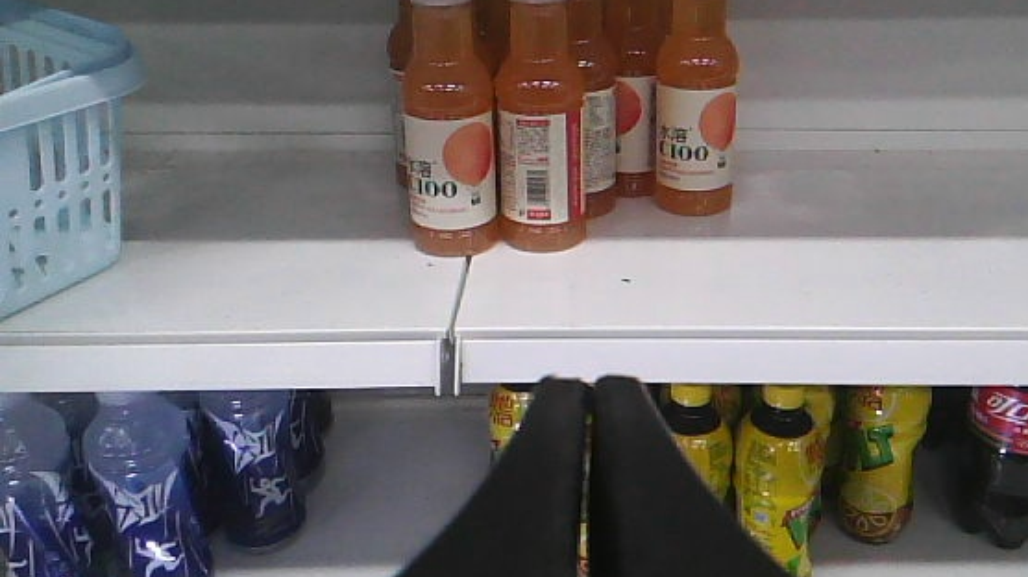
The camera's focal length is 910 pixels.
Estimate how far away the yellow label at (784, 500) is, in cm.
67.6
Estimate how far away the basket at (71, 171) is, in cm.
62.8
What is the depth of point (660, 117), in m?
0.717
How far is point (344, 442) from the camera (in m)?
0.938
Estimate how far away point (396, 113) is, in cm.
75.3
